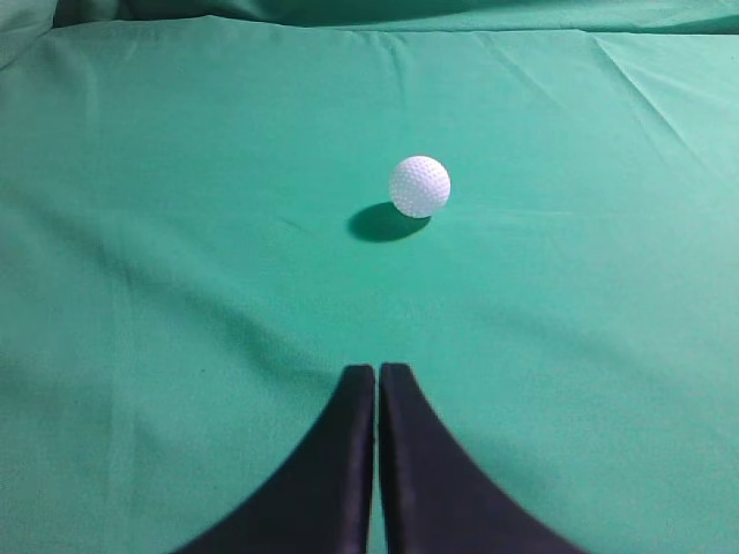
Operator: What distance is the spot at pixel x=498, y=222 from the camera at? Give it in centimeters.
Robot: 34.7
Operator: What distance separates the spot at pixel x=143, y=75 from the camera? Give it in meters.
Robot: 0.457
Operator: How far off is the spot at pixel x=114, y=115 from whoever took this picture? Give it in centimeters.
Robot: 41.2
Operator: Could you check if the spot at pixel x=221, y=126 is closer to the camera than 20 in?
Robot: Yep
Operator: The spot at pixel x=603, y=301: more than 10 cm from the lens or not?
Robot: Yep
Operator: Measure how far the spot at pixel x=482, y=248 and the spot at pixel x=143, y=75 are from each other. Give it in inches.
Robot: 12.2
